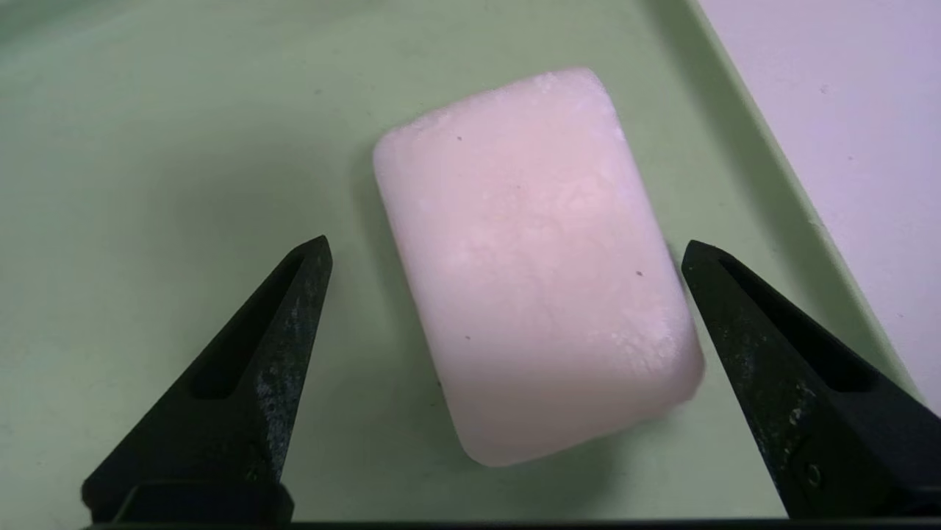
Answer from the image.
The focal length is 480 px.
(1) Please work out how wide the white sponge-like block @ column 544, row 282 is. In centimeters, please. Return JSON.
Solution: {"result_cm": 5.7}
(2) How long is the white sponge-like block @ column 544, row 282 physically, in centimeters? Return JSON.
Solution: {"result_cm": 8.2}
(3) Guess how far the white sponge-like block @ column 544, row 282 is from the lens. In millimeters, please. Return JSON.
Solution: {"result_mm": 105}
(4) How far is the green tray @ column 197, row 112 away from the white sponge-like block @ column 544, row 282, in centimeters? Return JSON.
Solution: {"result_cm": 11.4}
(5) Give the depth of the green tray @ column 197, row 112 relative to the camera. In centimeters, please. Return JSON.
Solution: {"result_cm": 13.9}
